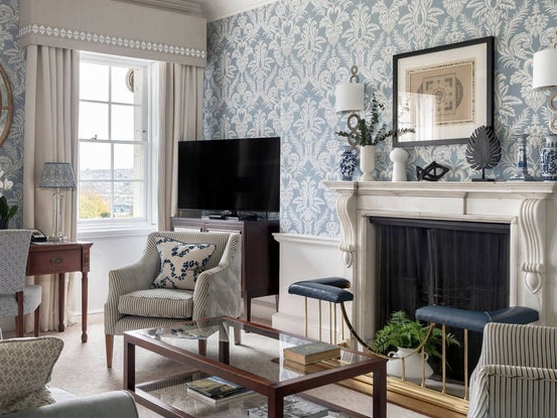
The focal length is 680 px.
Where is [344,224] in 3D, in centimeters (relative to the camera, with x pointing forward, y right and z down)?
(450, 43, 10)

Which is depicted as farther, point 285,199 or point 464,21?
point 285,199

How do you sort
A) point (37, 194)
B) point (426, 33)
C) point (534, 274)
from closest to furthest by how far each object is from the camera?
point (534, 274) < point (426, 33) < point (37, 194)

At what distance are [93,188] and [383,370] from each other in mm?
3568

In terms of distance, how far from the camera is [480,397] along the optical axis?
1964 millimetres

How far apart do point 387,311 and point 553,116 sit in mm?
1611

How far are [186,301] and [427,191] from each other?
1551 mm

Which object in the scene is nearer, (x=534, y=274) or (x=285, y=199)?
(x=534, y=274)

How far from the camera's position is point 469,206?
3841mm

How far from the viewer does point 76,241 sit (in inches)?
208

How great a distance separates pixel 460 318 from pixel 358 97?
1.84 meters

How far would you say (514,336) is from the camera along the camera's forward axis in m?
2.60

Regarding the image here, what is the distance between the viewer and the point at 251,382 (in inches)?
102

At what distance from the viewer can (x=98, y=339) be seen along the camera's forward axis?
15.8 feet

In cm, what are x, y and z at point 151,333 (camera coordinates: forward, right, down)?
(337, -63, 62)

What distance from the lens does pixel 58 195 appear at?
16.7 ft

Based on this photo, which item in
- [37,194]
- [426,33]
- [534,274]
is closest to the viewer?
[534,274]

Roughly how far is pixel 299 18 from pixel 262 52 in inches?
18.9

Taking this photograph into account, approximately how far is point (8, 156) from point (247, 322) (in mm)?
2610

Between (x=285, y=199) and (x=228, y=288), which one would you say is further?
(x=285, y=199)

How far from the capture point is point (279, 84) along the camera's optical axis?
5295mm

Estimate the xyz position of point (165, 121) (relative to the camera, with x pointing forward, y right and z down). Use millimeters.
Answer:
(5812, -963, -748)

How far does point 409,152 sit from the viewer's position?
4313 millimetres
